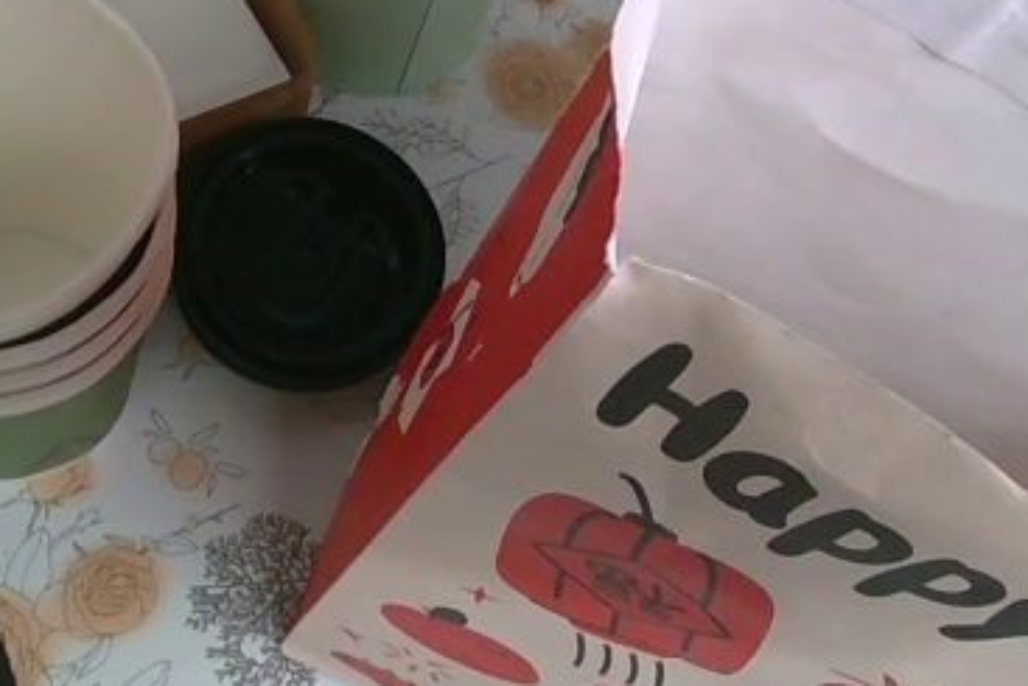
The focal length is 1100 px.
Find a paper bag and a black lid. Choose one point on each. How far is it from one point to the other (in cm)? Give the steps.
Paper bag: at (978, 158), depth ≈ 23.6 cm
Black lid: at (315, 253), depth ≈ 37.6 cm
Gap in the image plane ≈ 17.1 cm
Depth gap = 37.6 − 23.6 = 14.0 cm
Straight-line distance = √(gap in the image plane² + depth gap²) = √(17.1² + 14.0²) = 22.1 cm
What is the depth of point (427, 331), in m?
0.314
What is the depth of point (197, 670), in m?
0.326
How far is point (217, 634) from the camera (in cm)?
33.2
